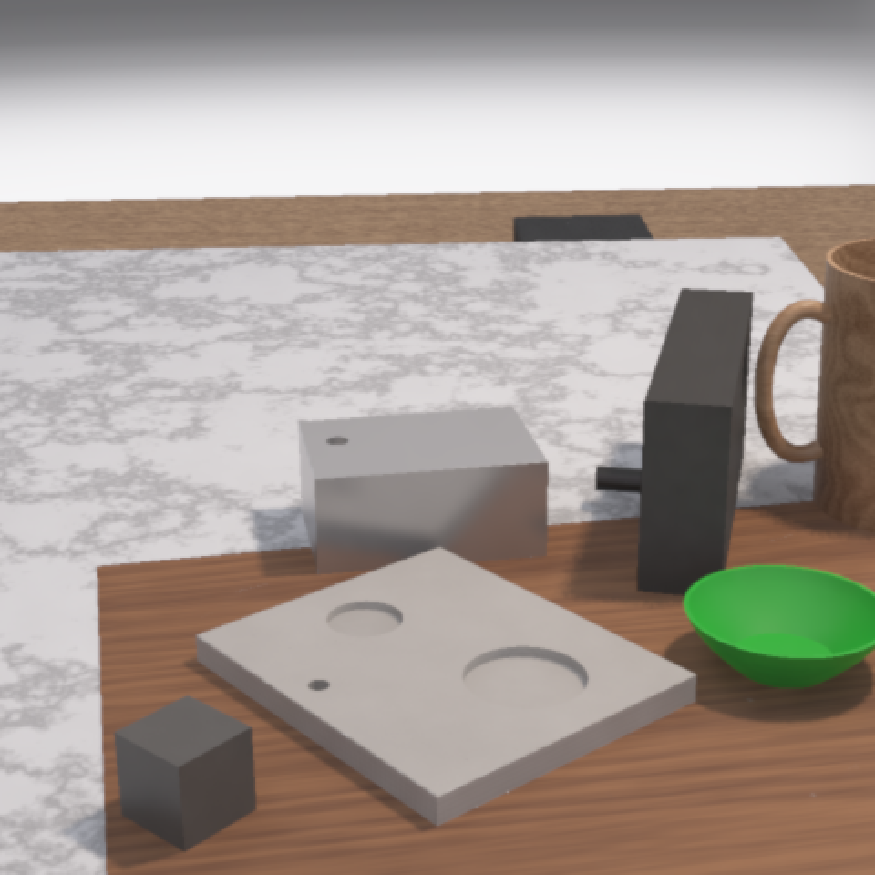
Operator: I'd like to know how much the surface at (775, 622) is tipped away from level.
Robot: about 44 deg
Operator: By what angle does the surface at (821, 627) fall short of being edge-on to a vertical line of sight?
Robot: about 46 deg
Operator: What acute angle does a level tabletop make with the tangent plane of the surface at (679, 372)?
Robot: about 0 deg
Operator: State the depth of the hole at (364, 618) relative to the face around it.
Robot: about 0.4 cm
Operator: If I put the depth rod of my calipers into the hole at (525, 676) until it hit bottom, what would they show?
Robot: about 0.5 cm
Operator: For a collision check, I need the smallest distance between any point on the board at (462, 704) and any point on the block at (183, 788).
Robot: about 4.6 cm
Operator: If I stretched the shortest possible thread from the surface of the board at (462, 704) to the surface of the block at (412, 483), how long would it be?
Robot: about 0.6 cm
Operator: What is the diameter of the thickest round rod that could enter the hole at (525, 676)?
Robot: about 5.3 cm
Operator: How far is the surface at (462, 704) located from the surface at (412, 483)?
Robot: about 16.1 cm
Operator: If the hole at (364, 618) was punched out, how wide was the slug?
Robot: about 3.5 cm
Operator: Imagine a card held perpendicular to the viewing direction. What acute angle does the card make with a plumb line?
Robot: about 21 deg
